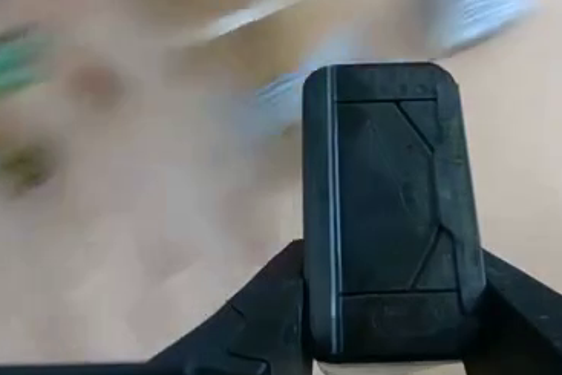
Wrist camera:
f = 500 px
Side to side, the width of the small black tin is about 3 cm.
The physical length of the small black tin comes to roughly 5 cm.
Along the camera's viewing axis, the small black tin is 9 cm out.
